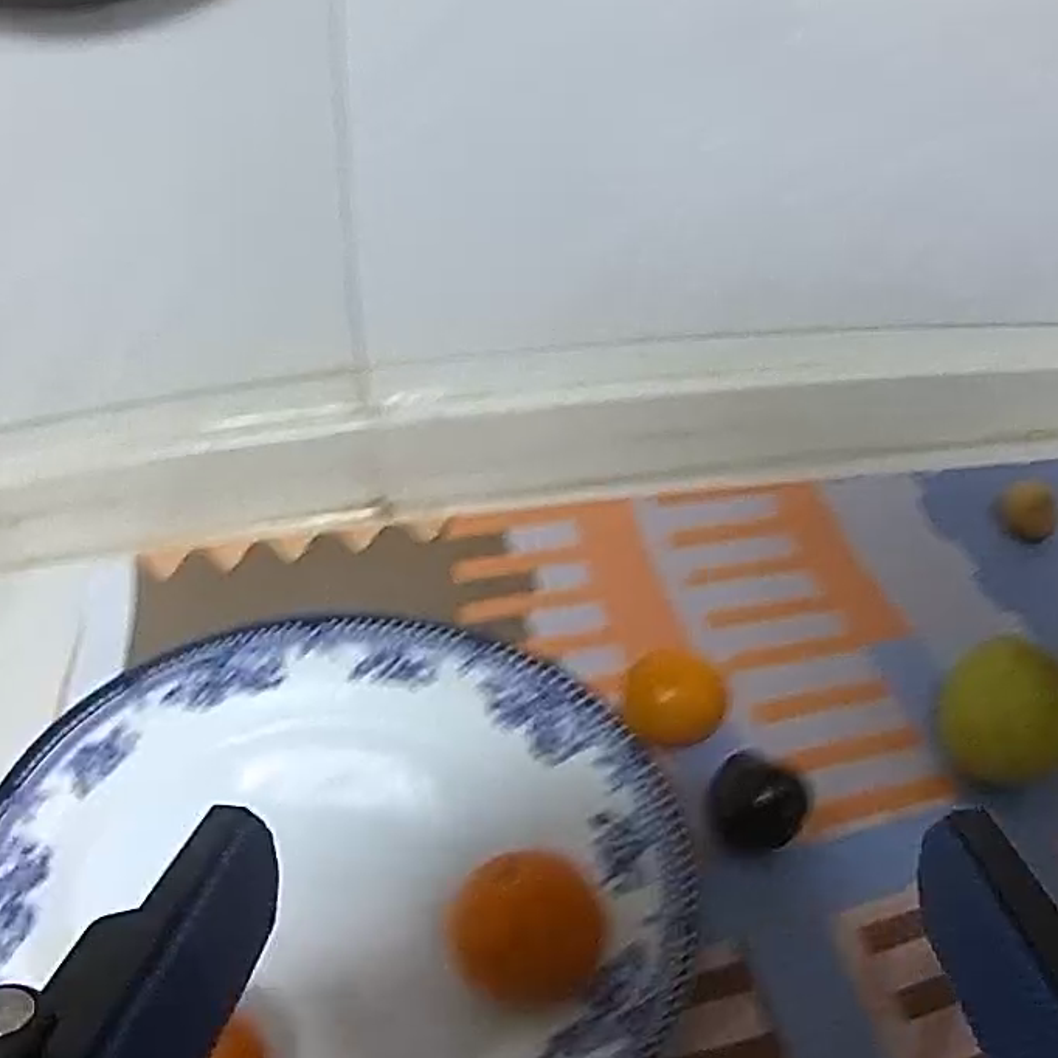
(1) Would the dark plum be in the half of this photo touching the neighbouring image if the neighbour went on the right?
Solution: Yes.
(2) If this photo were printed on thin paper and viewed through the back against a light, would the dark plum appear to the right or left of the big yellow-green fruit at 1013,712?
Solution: Right.
